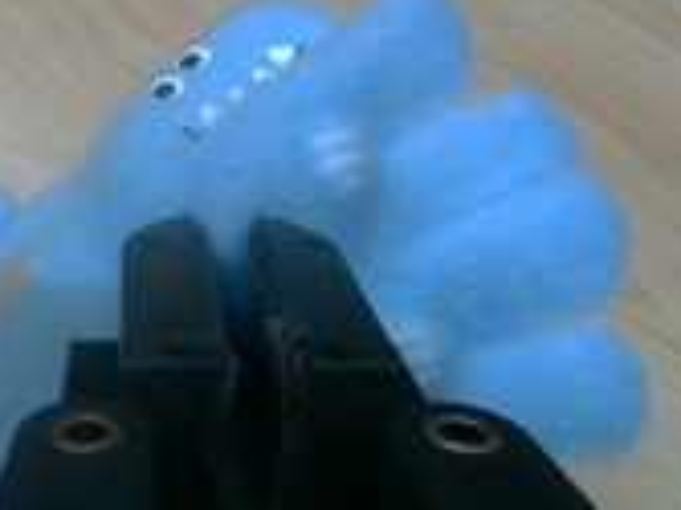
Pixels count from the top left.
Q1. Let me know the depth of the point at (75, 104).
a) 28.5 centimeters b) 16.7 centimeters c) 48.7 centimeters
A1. a) 28.5 centimeters

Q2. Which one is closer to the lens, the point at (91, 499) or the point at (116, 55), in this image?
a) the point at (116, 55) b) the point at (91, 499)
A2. b) the point at (91, 499)

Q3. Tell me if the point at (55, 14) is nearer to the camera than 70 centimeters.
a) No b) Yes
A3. b) Yes

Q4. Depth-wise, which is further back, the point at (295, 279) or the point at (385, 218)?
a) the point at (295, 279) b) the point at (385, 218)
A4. b) the point at (385, 218)

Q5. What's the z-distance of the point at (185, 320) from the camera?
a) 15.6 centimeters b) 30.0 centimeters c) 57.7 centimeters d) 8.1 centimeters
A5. d) 8.1 centimeters

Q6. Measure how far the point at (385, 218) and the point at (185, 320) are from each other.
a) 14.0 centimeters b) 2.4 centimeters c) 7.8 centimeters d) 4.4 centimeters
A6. d) 4.4 centimeters

